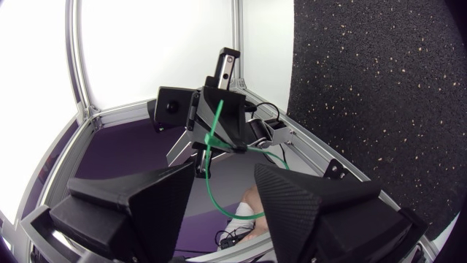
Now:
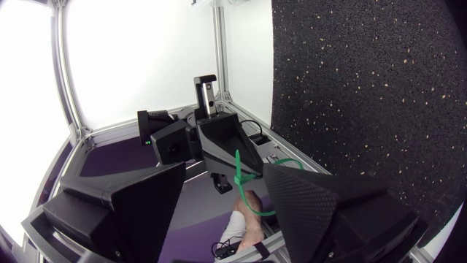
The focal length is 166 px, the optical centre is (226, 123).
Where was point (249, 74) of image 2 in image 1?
[266, 60]
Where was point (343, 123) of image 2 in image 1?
[362, 108]
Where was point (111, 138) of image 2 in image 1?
[119, 119]
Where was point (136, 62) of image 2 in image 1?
[151, 43]
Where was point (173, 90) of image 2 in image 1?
[187, 73]
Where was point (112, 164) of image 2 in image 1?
[117, 149]
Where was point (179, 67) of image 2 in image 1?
[195, 51]
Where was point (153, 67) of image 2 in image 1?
[169, 49]
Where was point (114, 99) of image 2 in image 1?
[126, 79]
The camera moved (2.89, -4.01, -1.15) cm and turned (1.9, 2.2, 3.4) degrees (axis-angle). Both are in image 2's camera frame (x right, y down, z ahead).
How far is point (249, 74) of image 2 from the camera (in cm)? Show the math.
Match in image 1: (266, 60)
Lens distortion: small
With the camera's turn undone = (266, 60) rotated by (-1.9, -2.2, -3.4) degrees = (255, 65)
Parallax in y = 65 - 74 = -9 px, too small to triangulate
Estimated depth: about 60.1 cm
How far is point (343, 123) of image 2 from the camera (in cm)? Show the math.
Match in image 1: (362, 108)
Lens distortion: too large to triangulate
Estimated depth: about 28.1 cm
